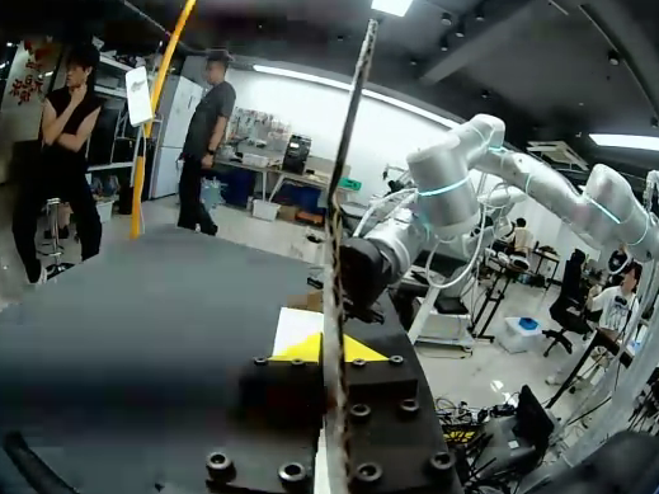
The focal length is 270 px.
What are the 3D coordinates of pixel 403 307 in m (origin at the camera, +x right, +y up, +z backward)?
(0.584, -0.488, -2.044)

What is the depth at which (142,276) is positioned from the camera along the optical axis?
1.409ft

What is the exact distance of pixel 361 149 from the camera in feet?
15.352

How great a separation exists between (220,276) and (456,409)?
4.700 feet

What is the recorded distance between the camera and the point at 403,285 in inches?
85.38

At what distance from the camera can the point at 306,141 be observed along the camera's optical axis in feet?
13.888

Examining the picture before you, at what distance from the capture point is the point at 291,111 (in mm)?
4539

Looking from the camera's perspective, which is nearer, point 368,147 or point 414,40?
point 414,40

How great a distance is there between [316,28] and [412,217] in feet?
14.733

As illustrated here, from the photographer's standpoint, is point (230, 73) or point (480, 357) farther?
point (230, 73)

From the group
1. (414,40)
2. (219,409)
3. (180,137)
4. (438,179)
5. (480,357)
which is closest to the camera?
(219,409)

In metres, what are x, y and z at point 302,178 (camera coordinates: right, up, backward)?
(-0.431, 1.106, -4.219)

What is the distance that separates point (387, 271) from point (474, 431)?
1.191 meters

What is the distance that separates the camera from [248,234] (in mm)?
3256

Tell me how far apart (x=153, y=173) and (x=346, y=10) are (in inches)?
141.49

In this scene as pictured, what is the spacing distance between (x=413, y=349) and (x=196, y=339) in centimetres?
37.5

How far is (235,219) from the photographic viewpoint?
371.0 centimetres

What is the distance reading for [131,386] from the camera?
21.5 centimetres

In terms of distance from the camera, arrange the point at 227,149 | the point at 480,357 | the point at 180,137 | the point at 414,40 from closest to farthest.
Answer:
the point at 480,357 < the point at 414,40 < the point at 180,137 < the point at 227,149

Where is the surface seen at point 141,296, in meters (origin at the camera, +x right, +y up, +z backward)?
(-0.323, -0.088, -0.375)

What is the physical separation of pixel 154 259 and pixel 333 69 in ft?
15.182

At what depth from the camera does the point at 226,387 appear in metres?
0.278
